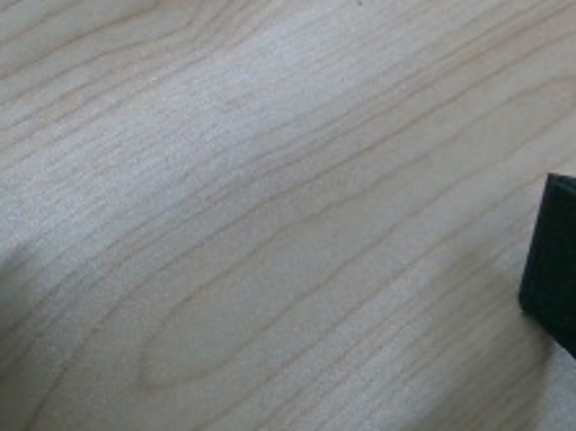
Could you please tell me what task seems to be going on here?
No clear task can be made out from this view.
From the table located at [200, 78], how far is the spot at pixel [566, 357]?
About 82 mm.
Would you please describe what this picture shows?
It shows a close-up of a pale surface with wavy wood grain, with part of a dark, angular object at the right edge.
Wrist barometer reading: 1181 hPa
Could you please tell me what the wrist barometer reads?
The wrist barometer reads 1181 hPa.
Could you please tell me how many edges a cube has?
Twelve edges
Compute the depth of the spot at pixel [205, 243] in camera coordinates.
I'd estimate 98 mm.
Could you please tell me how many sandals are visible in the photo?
None are visible.
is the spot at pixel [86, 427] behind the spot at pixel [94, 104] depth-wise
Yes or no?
no
